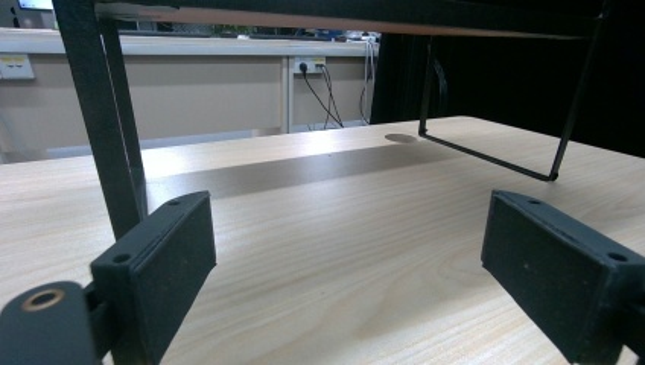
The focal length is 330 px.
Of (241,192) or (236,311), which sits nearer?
(236,311)

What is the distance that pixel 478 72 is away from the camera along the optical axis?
46.21 inches

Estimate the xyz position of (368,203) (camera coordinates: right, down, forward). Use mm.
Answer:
(43, 19, 294)

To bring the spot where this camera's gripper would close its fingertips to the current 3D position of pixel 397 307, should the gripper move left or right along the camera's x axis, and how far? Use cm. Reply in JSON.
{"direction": "right", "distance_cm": 3.1}

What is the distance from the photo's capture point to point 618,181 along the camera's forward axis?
1.207 ft

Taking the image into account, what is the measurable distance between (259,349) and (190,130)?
1.352 metres

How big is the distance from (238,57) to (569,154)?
4.001 ft

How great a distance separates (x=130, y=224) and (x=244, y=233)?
0.299 ft

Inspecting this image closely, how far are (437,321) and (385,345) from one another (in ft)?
0.110

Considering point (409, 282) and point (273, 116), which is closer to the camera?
point (409, 282)

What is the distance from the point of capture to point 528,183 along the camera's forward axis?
1.153 feet

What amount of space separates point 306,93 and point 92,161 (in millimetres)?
1280

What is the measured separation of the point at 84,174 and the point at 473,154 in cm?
45.4

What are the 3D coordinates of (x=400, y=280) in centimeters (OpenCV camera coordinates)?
(4.8, 5.9, 19.8)

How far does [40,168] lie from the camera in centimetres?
33.6

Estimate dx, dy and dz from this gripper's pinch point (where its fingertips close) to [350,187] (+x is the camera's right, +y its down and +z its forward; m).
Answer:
(0.019, -0.001, 0.210)

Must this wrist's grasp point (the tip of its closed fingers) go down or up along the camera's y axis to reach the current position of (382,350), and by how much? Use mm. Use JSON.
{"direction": "down", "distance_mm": 71}

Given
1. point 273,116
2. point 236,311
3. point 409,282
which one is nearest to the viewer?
point 236,311

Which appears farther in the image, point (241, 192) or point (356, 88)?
point (356, 88)

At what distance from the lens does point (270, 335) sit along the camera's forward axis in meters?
0.157

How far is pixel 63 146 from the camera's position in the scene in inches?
46.55

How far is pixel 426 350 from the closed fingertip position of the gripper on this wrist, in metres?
0.091

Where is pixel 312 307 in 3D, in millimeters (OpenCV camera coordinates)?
(-4, 67, 175)

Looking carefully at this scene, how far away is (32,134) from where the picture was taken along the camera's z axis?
1130 millimetres

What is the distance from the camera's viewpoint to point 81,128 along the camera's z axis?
1.185 meters

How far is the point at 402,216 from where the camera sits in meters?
0.274

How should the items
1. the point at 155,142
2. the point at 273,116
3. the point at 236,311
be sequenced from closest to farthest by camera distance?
the point at 236,311
the point at 155,142
the point at 273,116
